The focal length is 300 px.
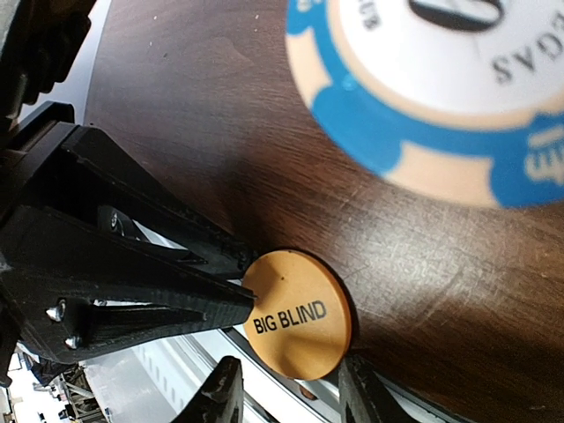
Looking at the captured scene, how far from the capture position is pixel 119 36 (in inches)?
9.05

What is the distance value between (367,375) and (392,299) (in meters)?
0.023

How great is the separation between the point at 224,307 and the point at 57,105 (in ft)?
0.344

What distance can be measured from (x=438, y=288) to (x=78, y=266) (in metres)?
0.092

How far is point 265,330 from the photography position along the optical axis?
0.345ft

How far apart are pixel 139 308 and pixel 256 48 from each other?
109 millimetres

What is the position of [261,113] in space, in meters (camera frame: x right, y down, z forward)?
(-0.009, -0.036, 0.109)

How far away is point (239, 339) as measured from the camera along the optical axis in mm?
125

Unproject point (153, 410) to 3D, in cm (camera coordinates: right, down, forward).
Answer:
(-11.8, 17.9, 20.8)

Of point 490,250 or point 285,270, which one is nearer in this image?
point 490,250

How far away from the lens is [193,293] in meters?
0.080

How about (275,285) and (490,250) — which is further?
(275,285)

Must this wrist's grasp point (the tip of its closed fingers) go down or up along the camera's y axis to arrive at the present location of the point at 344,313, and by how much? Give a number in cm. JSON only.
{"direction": "up", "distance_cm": 2.3}

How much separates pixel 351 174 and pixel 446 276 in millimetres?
40

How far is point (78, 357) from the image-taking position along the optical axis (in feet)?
0.268

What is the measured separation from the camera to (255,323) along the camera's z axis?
4.27 inches

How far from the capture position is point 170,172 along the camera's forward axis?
155mm

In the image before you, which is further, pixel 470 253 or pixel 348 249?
pixel 348 249

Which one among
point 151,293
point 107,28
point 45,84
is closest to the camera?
point 45,84

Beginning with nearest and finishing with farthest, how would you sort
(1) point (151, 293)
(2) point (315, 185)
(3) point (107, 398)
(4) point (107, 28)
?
(1) point (151, 293)
(2) point (315, 185)
(4) point (107, 28)
(3) point (107, 398)

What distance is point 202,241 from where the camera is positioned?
98 mm

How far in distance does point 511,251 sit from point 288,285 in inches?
2.73

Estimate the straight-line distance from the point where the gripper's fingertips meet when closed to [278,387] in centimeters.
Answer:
2.7

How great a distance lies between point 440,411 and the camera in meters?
0.068

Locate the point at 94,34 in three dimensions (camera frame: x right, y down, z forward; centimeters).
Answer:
(-24.8, -22.6, 28.6)

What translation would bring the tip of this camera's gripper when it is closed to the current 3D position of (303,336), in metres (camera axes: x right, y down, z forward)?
(0.004, -0.012, 0.002)

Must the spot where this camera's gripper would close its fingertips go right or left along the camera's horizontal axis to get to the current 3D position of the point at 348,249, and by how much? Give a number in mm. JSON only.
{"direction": "right", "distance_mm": 17}
